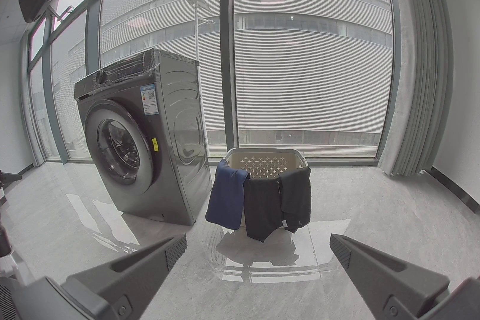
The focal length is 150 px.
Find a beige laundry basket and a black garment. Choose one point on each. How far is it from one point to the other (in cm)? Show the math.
Beige laundry basket: at (265, 162), depth ≈ 85.8 cm
Black garment: at (277, 200), depth ≈ 62.1 cm
Offset across the image ≈ 15.2 cm
Depth offset = 85.8 - 62.1 = 23.7 cm
Distance = √(offset across the image² + depth offset²) = √(15.2² + 23.7²) = 28.2 cm
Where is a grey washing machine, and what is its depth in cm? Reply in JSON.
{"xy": [140, 137], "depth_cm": 49.5}
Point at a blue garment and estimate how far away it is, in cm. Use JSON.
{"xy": [228, 194], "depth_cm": 62.0}
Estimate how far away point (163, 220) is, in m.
0.757
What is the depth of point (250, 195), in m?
0.615
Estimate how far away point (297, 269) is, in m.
0.549
